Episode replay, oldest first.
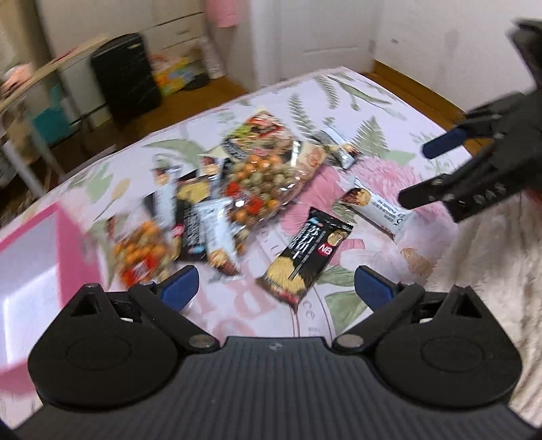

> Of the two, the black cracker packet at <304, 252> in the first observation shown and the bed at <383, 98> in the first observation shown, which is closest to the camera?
the black cracker packet
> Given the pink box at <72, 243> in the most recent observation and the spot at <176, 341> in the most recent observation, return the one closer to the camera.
the spot at <176, 341> in the most recent observation
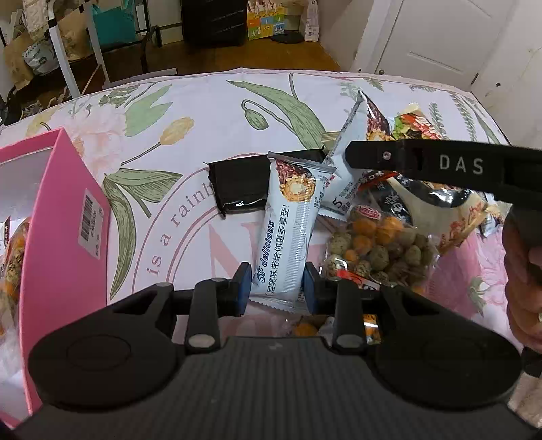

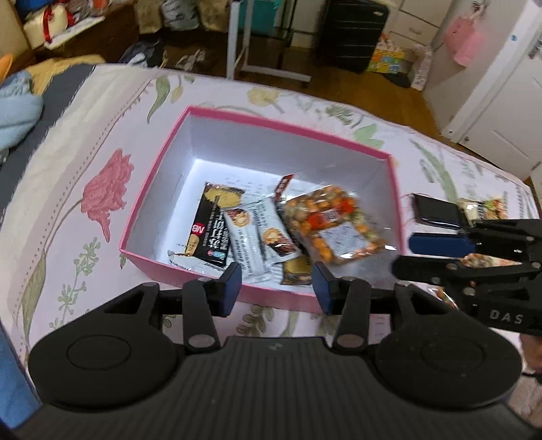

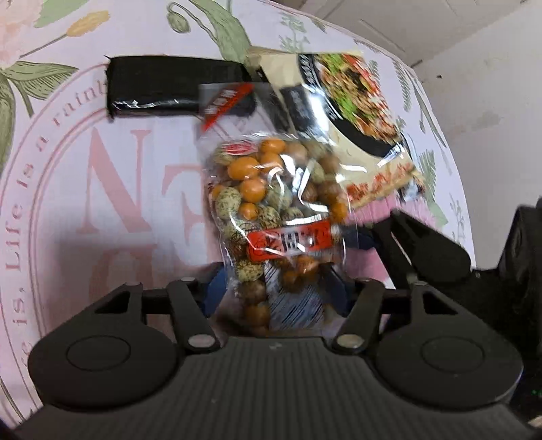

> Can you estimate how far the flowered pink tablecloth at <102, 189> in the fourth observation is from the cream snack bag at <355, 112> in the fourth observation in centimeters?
20.7 cm
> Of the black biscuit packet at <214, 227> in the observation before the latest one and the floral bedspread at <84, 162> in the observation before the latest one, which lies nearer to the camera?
the black biscuit packet
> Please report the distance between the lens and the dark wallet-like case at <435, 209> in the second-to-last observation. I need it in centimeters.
40.4 cm
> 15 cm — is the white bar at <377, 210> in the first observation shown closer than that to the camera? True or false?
false
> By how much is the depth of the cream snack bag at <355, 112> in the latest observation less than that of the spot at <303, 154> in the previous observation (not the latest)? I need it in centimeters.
14.2 cm
